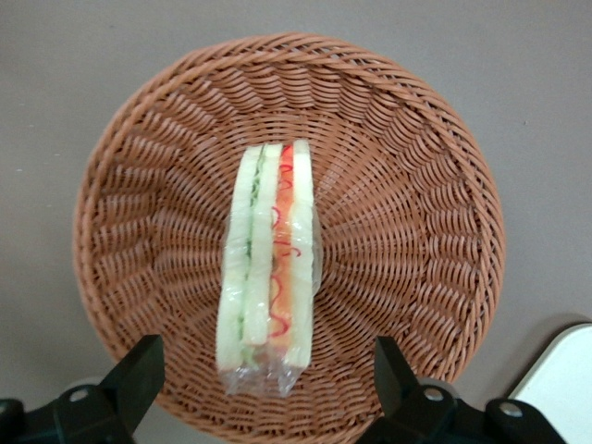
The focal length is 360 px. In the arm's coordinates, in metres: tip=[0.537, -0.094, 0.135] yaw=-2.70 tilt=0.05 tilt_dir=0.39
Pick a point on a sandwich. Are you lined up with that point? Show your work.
Sandwich: at (268, 264)
Spot straight below the gripper: (275, 329)
Offset right in the image ≈ -0.005 m
Offset up in the image ≈ 0.028 m
Image right, in the arm's axes = (cos(yaw), sin(yaw)) = (cos(-2.70), sin(-2.70)) = (-0.904, -0.427)
Image up, in the arm's axes = (-sin(yaw), cos(yaw)) = (0.427, -0.904)
Move = offset right · image right + offset up · image up = -0.005 · (-0.904, -0.427) + 0.028 · (0.427, -0.904) = (0.016, -0.023) m
Goal = tip + move = (0.537, -0.094) + (0.016, -0.023) = (0.553, -0.117) m
Length of the move = √(0.016² + (-0.023)²) = 0.028 m
Lined up (within 0.02 m)? 0.028 ≥ 0.02, so no
